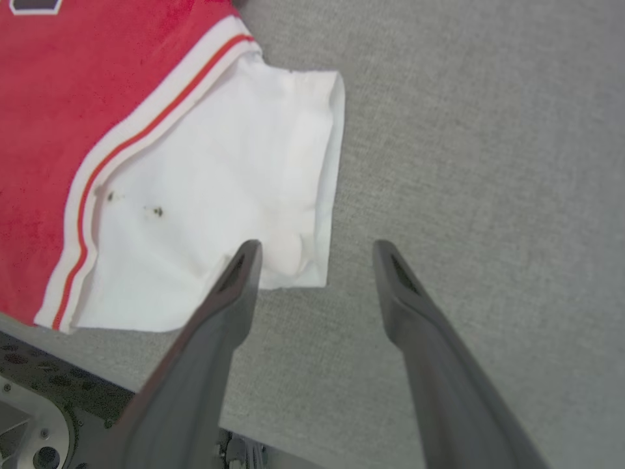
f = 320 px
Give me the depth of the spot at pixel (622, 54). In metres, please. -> 0.166 metres.
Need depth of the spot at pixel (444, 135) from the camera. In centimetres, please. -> 15.0 centimetres.
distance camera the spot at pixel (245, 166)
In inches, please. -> 5.7 inches.
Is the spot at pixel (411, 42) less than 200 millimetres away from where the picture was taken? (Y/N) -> Y.
